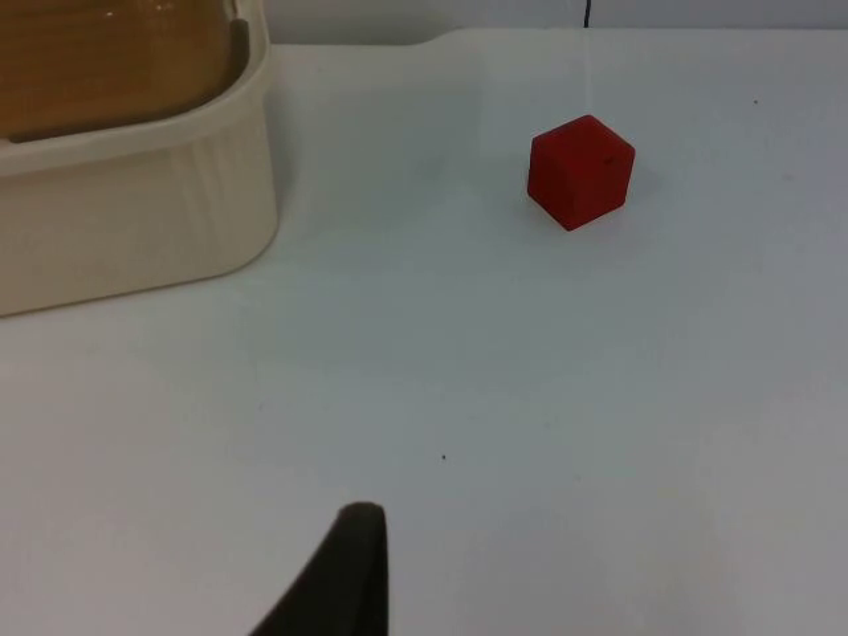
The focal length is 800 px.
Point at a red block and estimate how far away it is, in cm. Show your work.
Location: (581, 162)
Edge pixels: (530, 195), (631, 146)
Size in pixels = sqrt((631 - 530)^2 + (195 - 146)^2) = 112 px
Actual size: about 7.9 cm
Distance = focal length * actual size / size in pixels = 800 * 7.9 / 112 = 56.4 cm
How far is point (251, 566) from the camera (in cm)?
41.2
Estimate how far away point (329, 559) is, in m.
0.103
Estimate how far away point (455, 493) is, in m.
0.435
